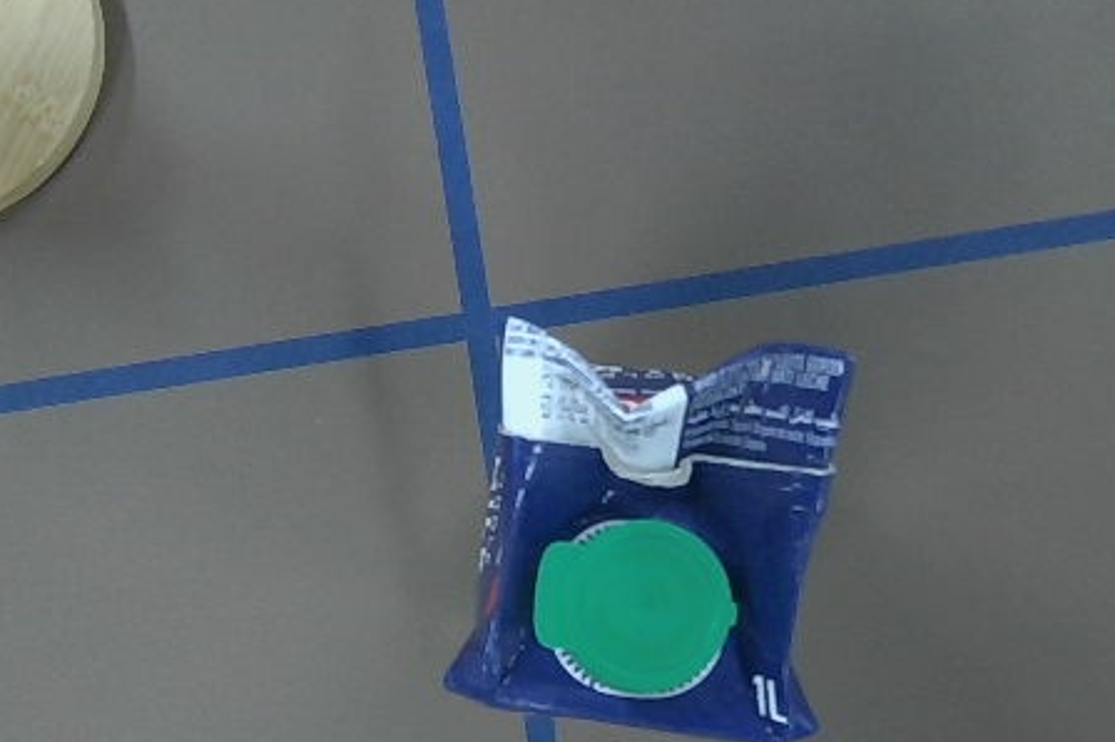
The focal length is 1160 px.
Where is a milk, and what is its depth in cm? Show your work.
Position in the image: (650, 576)
Edge pixels: (485, 515), (812, 548)
Apparent size = sqrt((812 - 485)^2 + (548 - 515)^2) = 329 px
Actual size ≈ 6.0 cm
Depth = focal length * actual size / apparent size = 1160 * 6.0 / 329 = 21.2 cm
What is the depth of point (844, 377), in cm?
19.7
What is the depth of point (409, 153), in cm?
40.4
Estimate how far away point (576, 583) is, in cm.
20.3
